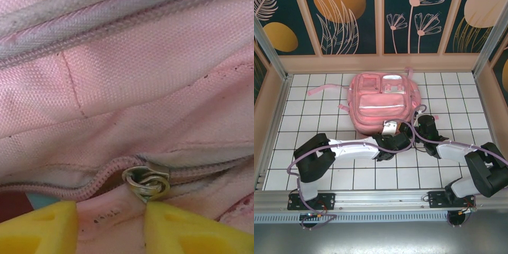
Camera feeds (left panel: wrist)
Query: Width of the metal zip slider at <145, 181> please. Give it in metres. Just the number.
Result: 0.011
